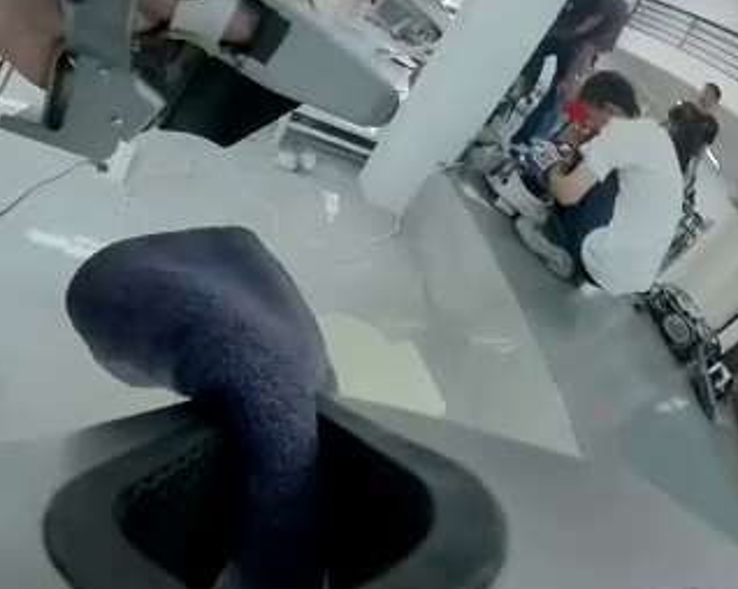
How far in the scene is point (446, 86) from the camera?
117.7 cm

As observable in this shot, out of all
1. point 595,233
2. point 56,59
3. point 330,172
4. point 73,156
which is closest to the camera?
point 56,59

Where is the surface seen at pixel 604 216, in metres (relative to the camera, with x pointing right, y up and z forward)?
(0.765, 0.217, 1.045)

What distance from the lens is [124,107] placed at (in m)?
0.106

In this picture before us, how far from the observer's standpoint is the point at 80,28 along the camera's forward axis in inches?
2.81

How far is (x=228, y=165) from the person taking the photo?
1169 millimetres

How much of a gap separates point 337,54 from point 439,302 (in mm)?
1180

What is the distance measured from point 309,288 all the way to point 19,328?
0.748m

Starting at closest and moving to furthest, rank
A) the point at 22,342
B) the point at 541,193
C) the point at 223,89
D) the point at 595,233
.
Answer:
the point at 223,89, the point at 22,342, the point at 595,233, the point at 541,193

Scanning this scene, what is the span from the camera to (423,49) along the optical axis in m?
1.257

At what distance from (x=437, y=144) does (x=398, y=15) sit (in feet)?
2.129

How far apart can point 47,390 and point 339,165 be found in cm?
145.3

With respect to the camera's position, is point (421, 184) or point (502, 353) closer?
point (502, 353)

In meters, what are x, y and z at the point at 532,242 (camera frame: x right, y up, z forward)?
(0.606, 0.175, 1.267)

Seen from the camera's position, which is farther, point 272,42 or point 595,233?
point 595,233

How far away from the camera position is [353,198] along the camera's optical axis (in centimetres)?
148.1

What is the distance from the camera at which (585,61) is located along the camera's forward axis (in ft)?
5.170

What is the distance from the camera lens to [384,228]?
1.449 meters

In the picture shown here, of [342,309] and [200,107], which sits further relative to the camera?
[342,309]

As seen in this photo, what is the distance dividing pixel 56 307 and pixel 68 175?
1.503ft

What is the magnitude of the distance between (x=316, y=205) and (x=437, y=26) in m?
1.015

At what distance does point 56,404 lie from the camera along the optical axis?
1.665 ft

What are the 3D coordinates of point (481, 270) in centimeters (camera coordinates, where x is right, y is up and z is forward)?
(35.6, 7.0, 111.5)
